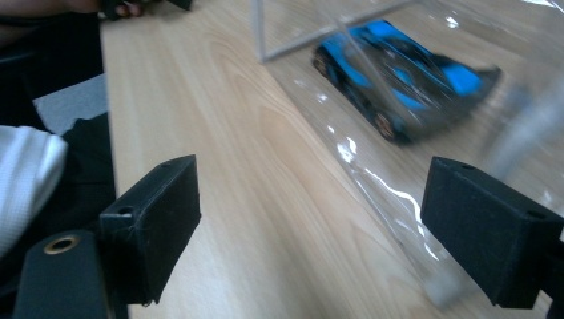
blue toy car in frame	Yes.
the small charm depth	No small charm in this image.
